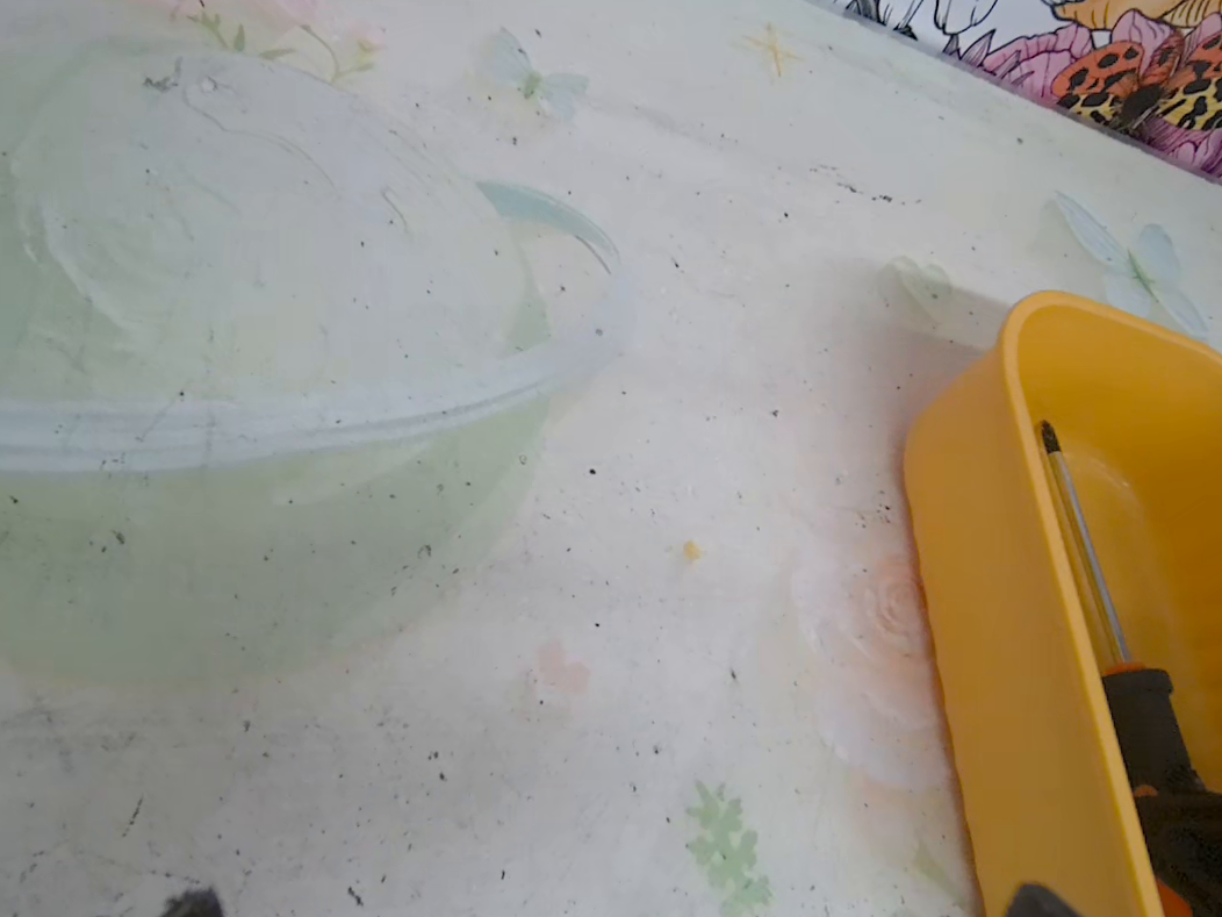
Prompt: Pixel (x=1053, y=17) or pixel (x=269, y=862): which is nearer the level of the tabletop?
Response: Pixel (x=269, y=862) is lower.

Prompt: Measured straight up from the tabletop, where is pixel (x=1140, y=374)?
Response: It's 5.4 cm up.

